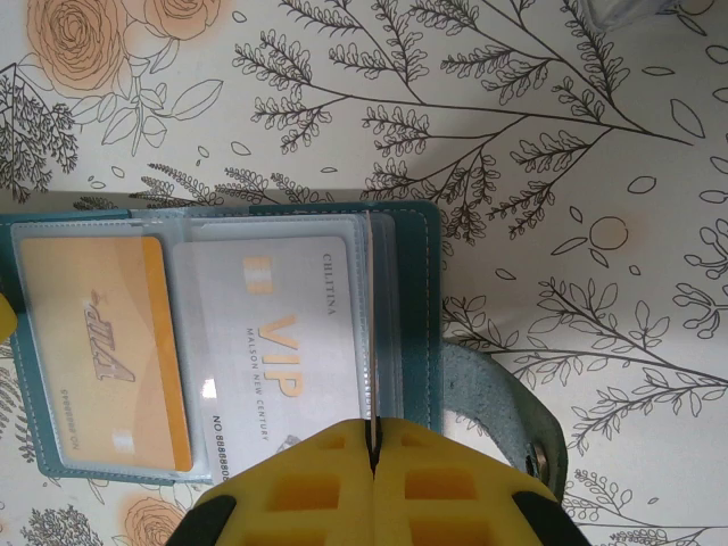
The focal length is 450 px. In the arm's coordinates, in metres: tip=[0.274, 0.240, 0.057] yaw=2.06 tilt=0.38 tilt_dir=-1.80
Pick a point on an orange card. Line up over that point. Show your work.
Orange card: at (97, 341)
Spot straight below the gripper: (408, 373)
Offset right in the image ≈ -0.109 m
Offset up in the image ≈ 0.001 m
Image right, in the arm's axes = (cos(yaw), sin(yaw)) = (cos(2.06), sin(2.06)) = (-0.470, 0.883)
Image up, in the arm's axes = (-sin(yaw), cos(yaw)) = (-0.883, -0.470)
Move = offset right × image right + offset up × image up = -0.109 × (-0.470, 0.883) + 0.001 × (-0.883, -0.470) = (0.050, -0.097) m
New position = tip + move = (0.274, 0.240) + (0.050, -0.097) = (0.324, 0.143) m
Length of the move = √(0.050² + (-0.097)²) = 0.109 m
Lined up before moving (within 0.02 m)? 0.109 ≥ 0.02, so no
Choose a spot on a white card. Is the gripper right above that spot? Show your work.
White card: at (284, 341)
Spot straight below the gripper: (408, 373)
Offset right in the image ≈ -0.037 m
Offset up in the image ≈ 0.007 m
Image right, in the arm's axes = (cos(yaw), sin(yaw)) = (cos(2.06), sin(2.06)) = (-0.470, 0.883)
Image up, in the arm's axes = (-sin(yaw), cos(yaw)) = (-0.883, -0.470)
Move = offset right × image right + offset up × image up = -0.037 × (-0.470, 0.883) + 0.007 × (-0.883, -0.470) = (0.011, -0.036) m
New position = tip + move = (0.274, 0.240) + (0.011, -0.036) = (0.285, 0.204) m
Length of the move = √(0.011² + (-0.036)²) = 0.038 m
Lined up (within 0.02 m)? 0.038 ≥ 0.02, so no
